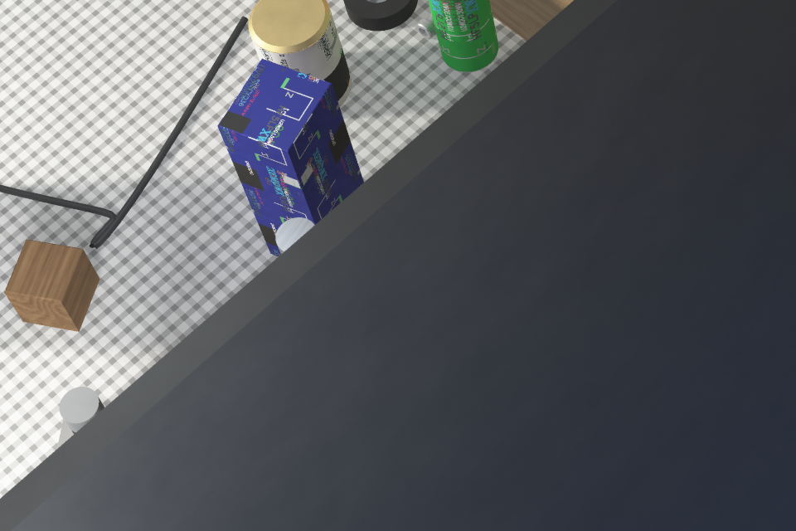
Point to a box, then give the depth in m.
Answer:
(289, 148), 1.630 m

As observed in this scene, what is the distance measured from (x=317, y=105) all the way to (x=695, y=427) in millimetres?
435

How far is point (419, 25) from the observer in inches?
74.97

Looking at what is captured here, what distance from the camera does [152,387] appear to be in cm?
115.2

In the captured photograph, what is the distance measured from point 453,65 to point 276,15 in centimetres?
17.4

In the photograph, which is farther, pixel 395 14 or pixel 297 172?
pixel 395 14

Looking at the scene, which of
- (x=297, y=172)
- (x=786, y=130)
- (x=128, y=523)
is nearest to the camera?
(x=128, y=523)

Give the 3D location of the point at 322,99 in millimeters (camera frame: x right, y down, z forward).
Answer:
(-61, -133, 1650)

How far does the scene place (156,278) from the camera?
1.829 m

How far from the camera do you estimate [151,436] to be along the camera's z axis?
1.164 m

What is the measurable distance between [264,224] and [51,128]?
0.281 meters

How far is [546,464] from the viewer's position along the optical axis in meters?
1.591

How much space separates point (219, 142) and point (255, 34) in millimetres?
129

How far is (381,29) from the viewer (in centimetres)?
192.8

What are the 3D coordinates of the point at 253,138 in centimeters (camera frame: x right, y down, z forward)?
(-11.5, -10.1, 164.1)

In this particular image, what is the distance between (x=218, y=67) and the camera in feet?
6.343

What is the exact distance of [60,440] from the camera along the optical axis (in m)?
1.748

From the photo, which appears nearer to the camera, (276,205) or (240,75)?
(276,205)
